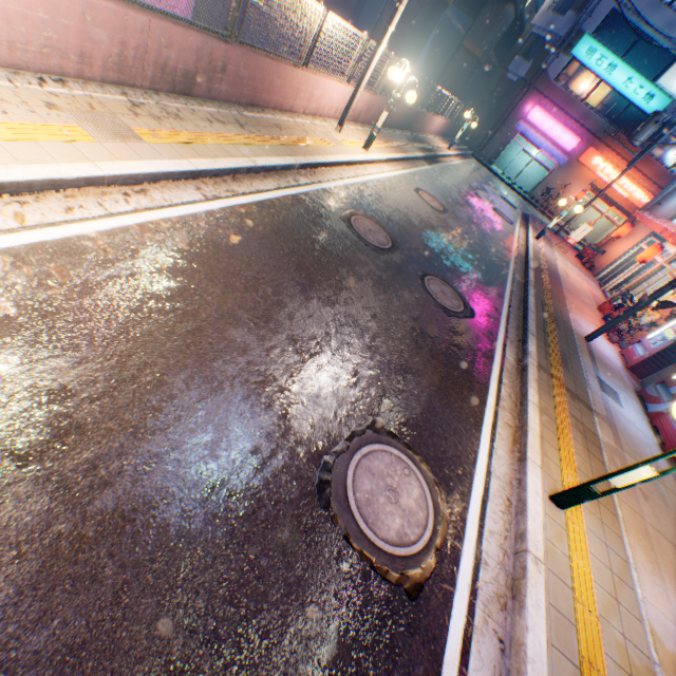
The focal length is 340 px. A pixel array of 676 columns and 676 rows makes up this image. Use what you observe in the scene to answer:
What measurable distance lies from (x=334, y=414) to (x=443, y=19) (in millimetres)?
65614

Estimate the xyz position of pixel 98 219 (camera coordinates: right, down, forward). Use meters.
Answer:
(-2.62, -1.30, 3.71)

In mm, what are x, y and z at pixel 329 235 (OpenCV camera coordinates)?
(-167, -1910, 6270)

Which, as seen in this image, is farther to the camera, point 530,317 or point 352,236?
point 530,317

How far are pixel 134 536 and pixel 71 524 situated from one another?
37 centimetres

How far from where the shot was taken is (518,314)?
8883 millimetres

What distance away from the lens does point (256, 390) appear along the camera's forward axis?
3352mm

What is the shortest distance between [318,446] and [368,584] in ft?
3.87

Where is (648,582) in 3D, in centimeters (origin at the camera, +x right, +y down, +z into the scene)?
(389, 307, 425)

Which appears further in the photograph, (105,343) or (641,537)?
(641,537)

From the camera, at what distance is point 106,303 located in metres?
3.12

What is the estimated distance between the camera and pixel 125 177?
13.5 feet

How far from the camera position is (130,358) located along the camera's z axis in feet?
9.54

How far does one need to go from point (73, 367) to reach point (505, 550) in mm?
4509

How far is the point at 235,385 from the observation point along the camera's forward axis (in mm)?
3268

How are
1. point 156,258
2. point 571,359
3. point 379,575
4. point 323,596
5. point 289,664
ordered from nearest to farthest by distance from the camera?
point 289,664
point 323,596
point 379,575
point 156,258
point 571,359

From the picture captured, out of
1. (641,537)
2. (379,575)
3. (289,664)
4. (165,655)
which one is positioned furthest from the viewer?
(641,537)

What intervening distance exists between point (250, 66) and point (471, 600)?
937 centimetres

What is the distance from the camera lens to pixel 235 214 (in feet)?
16.8

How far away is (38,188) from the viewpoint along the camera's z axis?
3.41 metres

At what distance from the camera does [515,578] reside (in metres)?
3.41

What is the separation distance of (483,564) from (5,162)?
6157 mm
